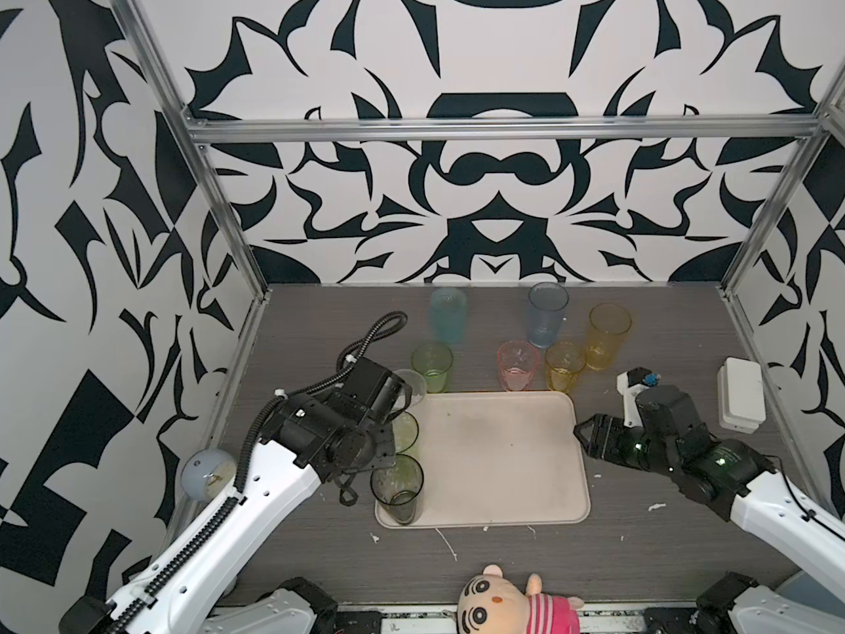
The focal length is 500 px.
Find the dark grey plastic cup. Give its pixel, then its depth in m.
(398, 488), 0.875 m
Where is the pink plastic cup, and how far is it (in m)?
(518, 361), 0.987 m
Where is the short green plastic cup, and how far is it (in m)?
(433, 361), 1.046 m
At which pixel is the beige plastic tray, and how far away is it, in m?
(490, 460), 0.948 m
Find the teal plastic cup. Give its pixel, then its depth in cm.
(448, 303), 110.1 cm
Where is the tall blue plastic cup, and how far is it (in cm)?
(548, 300), 103.0 cm
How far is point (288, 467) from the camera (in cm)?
47.2
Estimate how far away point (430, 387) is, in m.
1.034
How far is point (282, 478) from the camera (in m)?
0.459
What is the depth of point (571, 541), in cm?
85.4
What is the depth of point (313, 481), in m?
0.487
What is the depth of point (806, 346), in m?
1.011
